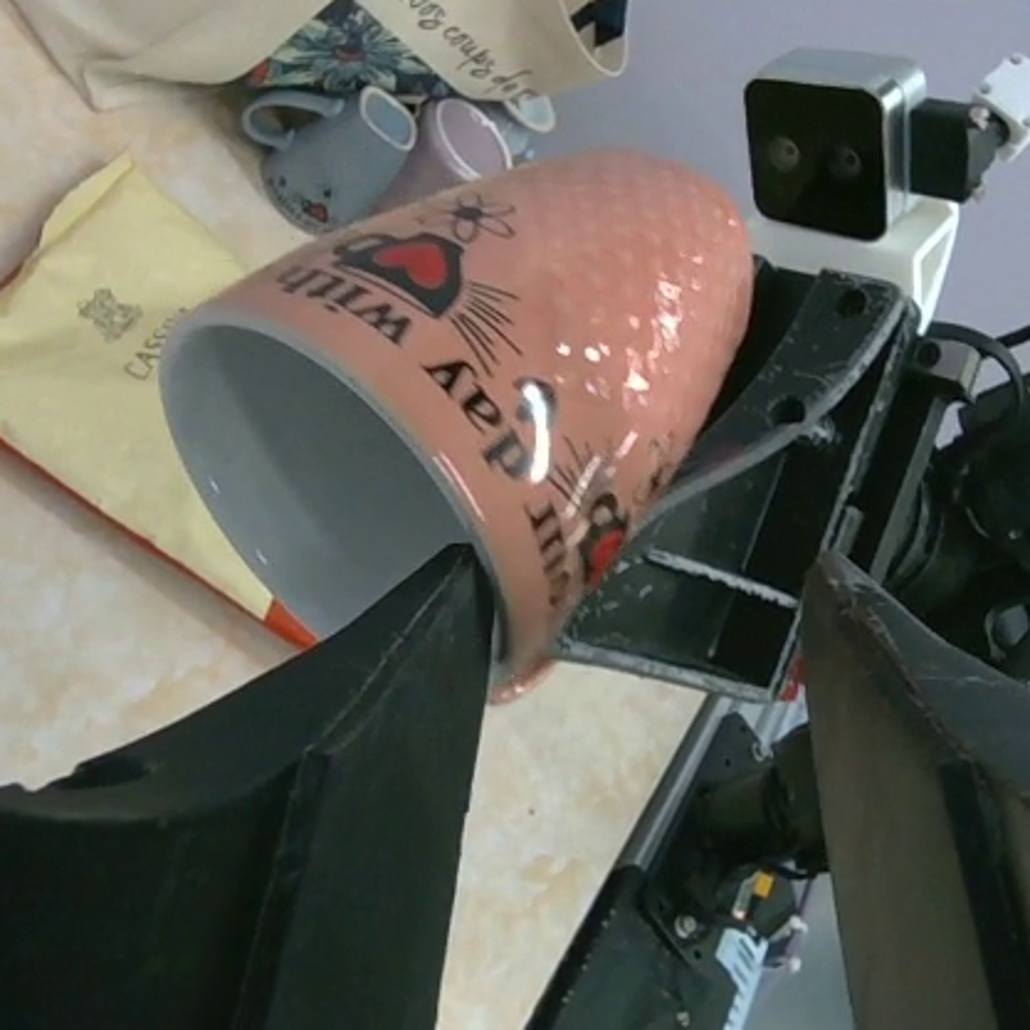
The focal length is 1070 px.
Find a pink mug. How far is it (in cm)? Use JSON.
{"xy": [440, 386], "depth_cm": 13.4}
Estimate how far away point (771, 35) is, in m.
0.823
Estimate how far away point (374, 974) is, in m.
0.085
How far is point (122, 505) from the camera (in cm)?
48.3
